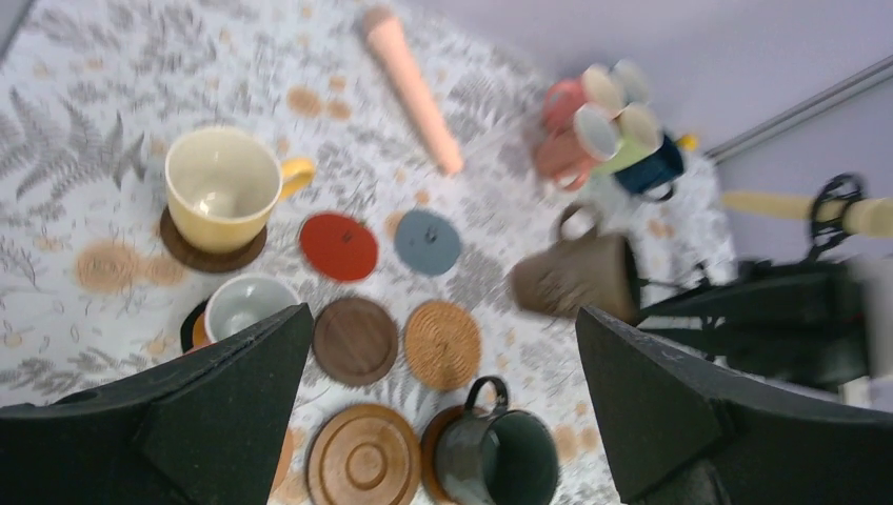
By how much should the gripper move forward to bring its tips level with the woven coaster at <441, 342>?
[a] 0.040 meters
[b] 0.169 meters
[c] 0.065 meters
[d] 0.105 meters
Answer: b
Question for the scene: gripper goes 0.025 meters ahead in its facing direction — is the dark mug at <510, 472> still beyond it?
[a] Yes
[b] No
Answer: a
How close are the fingertips to the reddish-brown coaster at <355, 330>, distance-wise?
[a] 0.325 meters
[b] 0.202 meters
Answer: a
How far should the hand move laterally to line up with the dark mug at <510, 472>?
[a] 0.064 meters to the left
[b] 0.064 meters to the right
Answer: b
For alignment with the woven coaster at <441, 342>, what lateral step should the arm take, in m?
Answer: 0.006 meters to the left.
